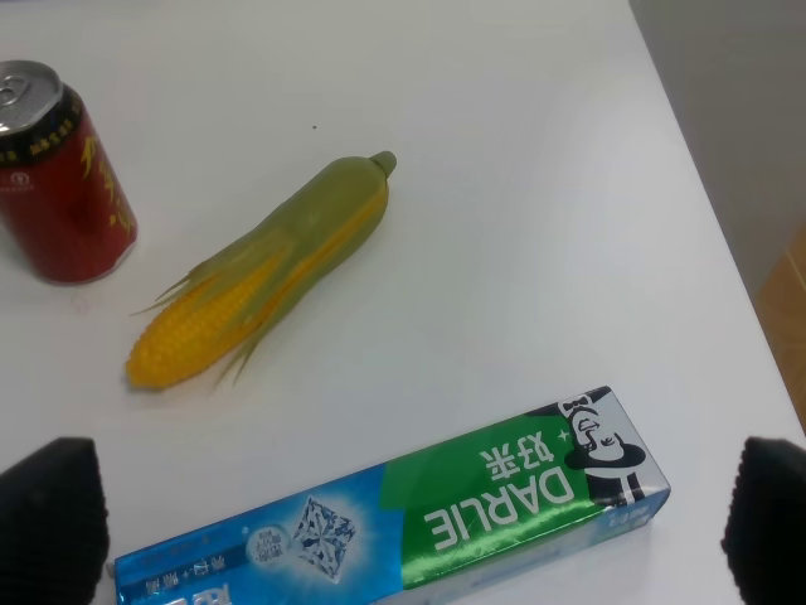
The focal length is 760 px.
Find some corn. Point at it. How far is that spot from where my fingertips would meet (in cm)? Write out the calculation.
Where the fingertips would meet: at (421, 494), depth ≈ 12.0 cm
Corn: at (257, 275), depth ≈ 41.9 cm
Ahead = object depth - fingertip depth = 41.9 - 12.0 = 29.9 cm
Right of the fingertips ≈ -8.3 cm
Down from the fingertips ≈ -4.5 cm
Total distance = sqrt(ahead^2 + right^2 + down^2) = sqrt(29.9^2 + (-8.3)^2 + (-4.5)^2) = 31.4 cm
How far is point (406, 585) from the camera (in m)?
0.32
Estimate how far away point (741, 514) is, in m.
0.12
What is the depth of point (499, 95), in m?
0.59
